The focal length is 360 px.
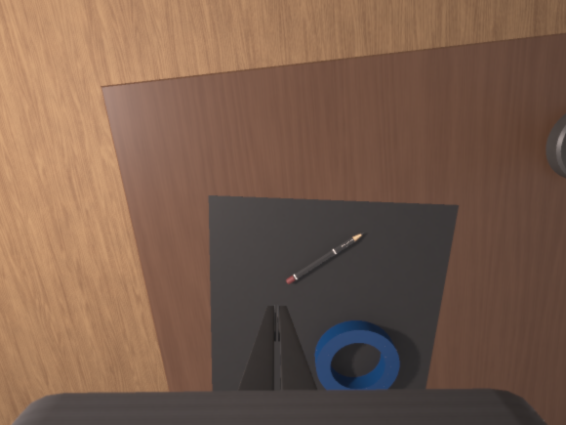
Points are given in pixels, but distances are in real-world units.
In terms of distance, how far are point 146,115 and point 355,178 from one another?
0.877 ft

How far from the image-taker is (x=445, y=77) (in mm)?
418

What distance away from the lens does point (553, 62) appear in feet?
1.355

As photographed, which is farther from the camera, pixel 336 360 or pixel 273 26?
pixel 273 26

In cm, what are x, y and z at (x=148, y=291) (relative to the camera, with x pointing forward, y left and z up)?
(49.2, 18.8, -11.0)

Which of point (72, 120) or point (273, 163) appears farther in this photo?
point (72, 120)

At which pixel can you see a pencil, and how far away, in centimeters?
(323, 259), 46.9 centimeters

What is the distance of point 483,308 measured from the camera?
0.495 m

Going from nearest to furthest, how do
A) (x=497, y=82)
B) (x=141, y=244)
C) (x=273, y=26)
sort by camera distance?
(x=497, y=82), (x=141, y=244), (x=273, y=26)

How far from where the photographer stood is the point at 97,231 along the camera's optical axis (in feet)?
3.885

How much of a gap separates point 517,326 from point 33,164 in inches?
52.22

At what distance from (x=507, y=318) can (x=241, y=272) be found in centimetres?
37.6

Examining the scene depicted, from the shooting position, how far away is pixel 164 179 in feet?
1.478

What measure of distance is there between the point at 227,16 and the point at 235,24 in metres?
0.031

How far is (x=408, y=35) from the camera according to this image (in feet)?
3.368

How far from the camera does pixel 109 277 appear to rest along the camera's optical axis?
1229 mm

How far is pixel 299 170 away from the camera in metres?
0.447

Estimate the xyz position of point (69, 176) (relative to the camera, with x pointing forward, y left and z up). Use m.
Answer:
(1.136, 0.688, 0.116)
